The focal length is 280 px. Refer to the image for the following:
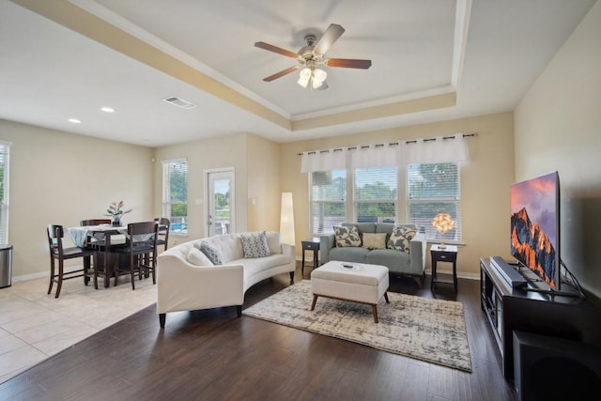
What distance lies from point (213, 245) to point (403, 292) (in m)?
2.71

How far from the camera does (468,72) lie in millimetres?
3072

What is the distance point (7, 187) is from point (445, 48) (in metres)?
6.81

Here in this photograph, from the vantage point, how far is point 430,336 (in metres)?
2.57

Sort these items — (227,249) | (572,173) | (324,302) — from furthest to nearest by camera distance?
(227,249) > (324,302) > (572,173)

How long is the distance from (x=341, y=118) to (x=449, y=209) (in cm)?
246

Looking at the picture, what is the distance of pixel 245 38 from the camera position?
9.27 ft

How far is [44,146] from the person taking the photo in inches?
197

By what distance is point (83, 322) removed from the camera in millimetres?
2977

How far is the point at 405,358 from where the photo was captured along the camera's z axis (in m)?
2.25

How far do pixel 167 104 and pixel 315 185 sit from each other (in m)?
3.20

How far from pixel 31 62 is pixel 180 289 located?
272 centimetres

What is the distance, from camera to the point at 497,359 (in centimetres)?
222

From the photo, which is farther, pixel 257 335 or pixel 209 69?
pixel 209 69

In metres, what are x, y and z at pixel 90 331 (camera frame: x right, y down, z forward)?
(-2.12, 1.32, 2.79)

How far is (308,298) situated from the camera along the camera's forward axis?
359 centimetres

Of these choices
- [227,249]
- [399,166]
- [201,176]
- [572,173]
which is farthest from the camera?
[201,176]

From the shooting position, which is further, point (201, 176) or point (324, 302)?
point (201, 176)

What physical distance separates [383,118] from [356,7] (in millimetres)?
2447

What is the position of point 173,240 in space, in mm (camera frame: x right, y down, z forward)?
(-3009, 955, 6516)

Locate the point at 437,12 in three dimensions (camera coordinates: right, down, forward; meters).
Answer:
(1.21, -1.67, 2.45)

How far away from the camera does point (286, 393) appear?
73.3 inches
